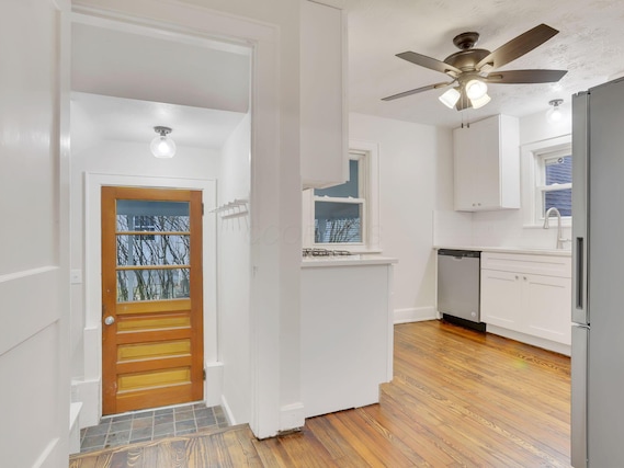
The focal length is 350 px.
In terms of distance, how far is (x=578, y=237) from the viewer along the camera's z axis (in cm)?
152

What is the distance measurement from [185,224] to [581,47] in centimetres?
363

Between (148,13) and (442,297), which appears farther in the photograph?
(442,297)

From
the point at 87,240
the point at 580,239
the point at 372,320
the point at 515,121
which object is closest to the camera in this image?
the point at 580,239

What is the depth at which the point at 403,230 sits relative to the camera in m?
4.51

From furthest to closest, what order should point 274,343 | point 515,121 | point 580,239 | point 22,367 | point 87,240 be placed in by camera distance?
point 515,121
point 87,240
point 274,343
point 580,239
point 22,367

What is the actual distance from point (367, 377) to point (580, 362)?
45.3 inches

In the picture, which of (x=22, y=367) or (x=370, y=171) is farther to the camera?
(x=370, y=171)

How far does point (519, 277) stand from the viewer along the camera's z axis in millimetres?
3616

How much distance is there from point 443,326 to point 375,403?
92.9 inches

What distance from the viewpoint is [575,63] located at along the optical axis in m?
2.95

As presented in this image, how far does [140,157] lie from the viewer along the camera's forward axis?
327cm

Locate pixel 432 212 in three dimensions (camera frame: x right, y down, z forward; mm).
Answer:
(1612, -293, 4708)

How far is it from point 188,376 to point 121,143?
228 centimetres

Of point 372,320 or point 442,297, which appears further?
point 442,297

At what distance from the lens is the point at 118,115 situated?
8.41 feet

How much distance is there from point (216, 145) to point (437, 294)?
10.8 ft

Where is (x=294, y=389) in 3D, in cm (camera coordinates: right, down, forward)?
(-10, 85, 193)

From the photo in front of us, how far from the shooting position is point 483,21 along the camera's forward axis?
2.36 metres

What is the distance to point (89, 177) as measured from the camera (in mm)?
3058

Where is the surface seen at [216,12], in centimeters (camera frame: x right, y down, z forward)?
(-47, -110, 176)

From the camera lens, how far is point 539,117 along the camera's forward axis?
162 inches

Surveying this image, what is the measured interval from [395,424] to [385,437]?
16 centimetres
